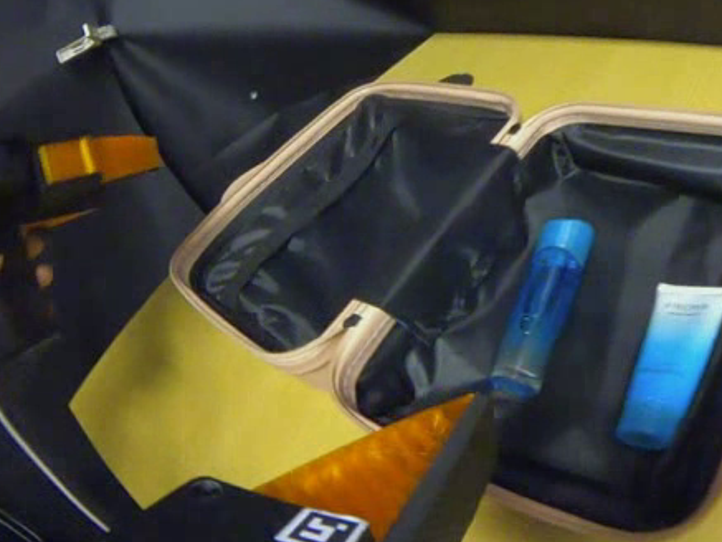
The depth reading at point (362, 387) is 32.8 centimeters.
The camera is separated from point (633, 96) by 45.0 centimeters.
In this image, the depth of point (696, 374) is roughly 24.6 centimeters.
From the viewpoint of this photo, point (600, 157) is 37.8 centimeters away.
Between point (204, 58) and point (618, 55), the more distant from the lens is point (204, 58).
